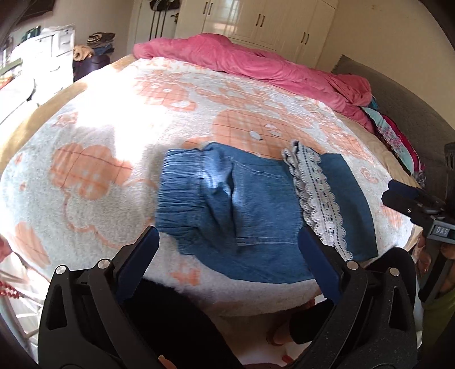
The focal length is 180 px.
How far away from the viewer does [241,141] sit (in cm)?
31.4

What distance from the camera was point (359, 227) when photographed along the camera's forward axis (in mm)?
230

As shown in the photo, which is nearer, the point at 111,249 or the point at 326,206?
the point at 111,249

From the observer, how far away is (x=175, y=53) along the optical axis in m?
0.662

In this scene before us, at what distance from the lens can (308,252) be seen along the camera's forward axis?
89 millimetres

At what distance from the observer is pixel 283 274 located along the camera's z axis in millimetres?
156

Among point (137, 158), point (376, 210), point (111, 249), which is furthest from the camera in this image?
point (376, 210)

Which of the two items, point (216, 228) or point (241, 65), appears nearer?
point (216, 228)

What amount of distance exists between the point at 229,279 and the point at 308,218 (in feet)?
0.422

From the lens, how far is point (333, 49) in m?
1.838

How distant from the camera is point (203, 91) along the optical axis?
0.455m

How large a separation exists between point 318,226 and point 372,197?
0.248m

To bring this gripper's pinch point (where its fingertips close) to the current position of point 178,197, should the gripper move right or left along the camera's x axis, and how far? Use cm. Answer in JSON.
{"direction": "left", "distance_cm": 4.1}

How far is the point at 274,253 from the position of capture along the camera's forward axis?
160 mm

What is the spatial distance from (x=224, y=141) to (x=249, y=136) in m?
0.068

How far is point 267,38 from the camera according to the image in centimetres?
200.6

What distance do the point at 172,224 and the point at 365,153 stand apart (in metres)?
0.673

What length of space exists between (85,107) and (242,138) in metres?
0.358

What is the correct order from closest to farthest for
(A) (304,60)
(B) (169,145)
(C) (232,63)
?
1. (B) (169,145)
2. (C) (232,63)
3. (A) (304,60)

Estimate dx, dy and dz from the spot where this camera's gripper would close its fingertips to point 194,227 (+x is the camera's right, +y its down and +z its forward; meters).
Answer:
(-0.027, 0.004, 0.006)

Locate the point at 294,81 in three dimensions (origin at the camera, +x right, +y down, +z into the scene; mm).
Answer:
(371, -558, 815)

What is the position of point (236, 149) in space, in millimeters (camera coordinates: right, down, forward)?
(12, -42, 232)

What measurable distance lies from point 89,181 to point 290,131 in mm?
432

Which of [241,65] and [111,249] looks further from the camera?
[241,65]

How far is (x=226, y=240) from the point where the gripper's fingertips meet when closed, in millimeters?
20

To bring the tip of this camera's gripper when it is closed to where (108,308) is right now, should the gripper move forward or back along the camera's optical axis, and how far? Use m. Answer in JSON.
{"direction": "back", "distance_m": 0.093}

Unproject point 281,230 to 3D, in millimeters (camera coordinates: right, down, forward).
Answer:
(60, 56, 184)
